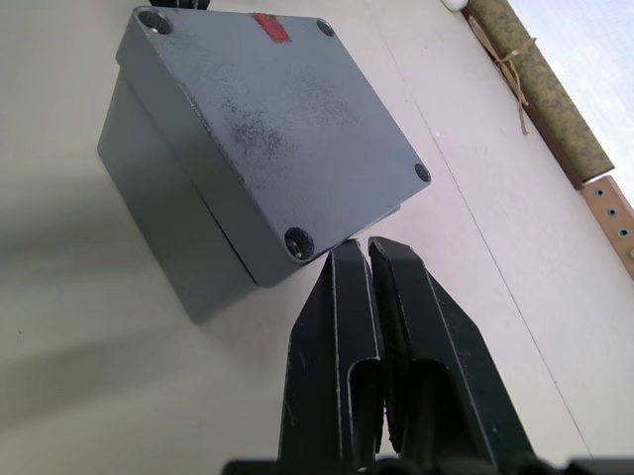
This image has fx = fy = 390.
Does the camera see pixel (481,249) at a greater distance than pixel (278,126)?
Yep
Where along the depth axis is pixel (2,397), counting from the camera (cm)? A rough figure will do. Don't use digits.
Eight centimetres
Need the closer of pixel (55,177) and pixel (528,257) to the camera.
Pixel (55,177)
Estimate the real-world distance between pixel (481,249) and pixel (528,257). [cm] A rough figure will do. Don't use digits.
Six centimetres
